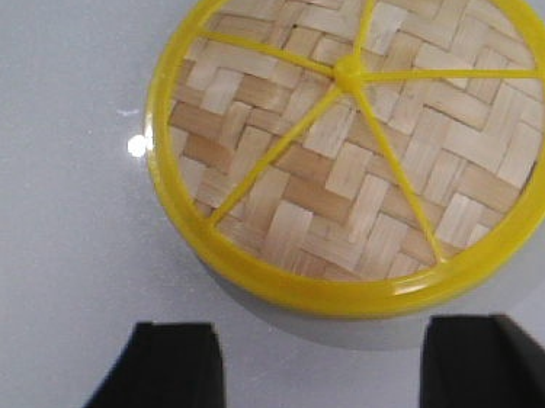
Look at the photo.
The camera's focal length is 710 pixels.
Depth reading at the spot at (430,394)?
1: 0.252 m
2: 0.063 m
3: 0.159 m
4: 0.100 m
4
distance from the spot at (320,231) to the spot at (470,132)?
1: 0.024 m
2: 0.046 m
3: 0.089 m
3
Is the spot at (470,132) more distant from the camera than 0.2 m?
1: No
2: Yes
2
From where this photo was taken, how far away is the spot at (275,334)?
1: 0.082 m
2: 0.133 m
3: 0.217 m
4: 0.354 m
4
